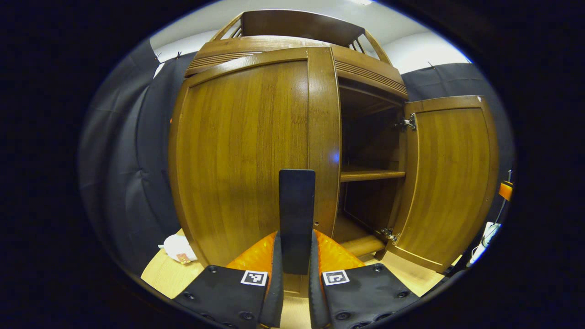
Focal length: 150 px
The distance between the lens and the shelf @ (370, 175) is 27.6 cm.
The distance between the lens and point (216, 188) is 18.1 cm.
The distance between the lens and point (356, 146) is 54.6 cm.
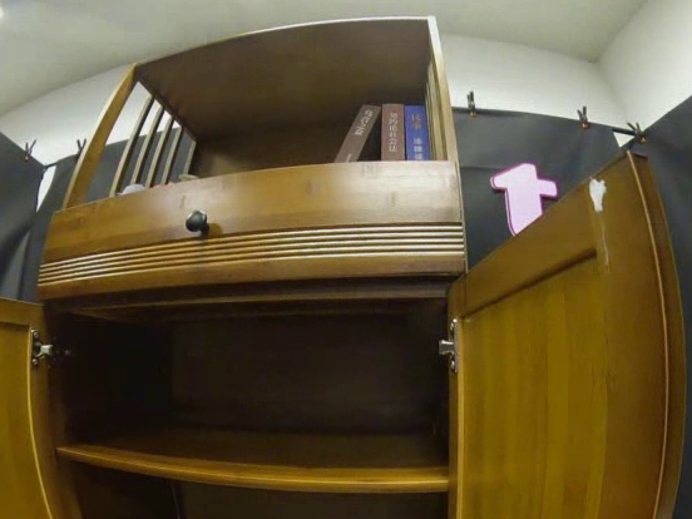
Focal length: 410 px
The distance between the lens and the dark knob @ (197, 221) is 41.4 cm.
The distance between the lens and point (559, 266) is 18.3 cm.
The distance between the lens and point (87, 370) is 54.9 cm.
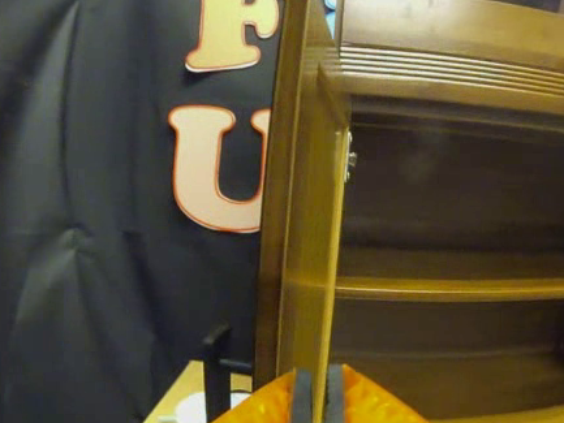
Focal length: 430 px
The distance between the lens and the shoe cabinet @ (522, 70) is 36.7 cm.
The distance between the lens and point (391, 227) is 74.4 cm.
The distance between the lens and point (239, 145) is 90.1 cm.
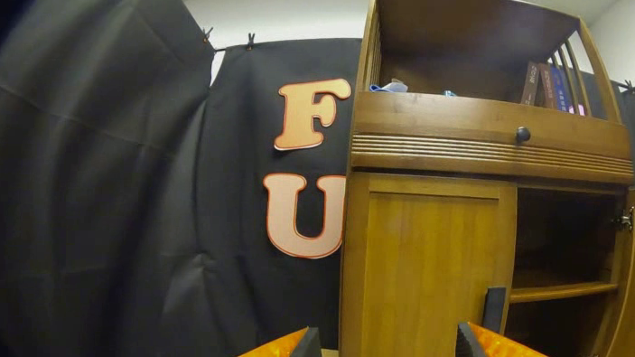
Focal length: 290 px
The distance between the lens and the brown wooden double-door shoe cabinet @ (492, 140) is 38.4 cm.
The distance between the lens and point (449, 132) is 40.6 cm.
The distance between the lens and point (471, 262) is 36.5 cm.
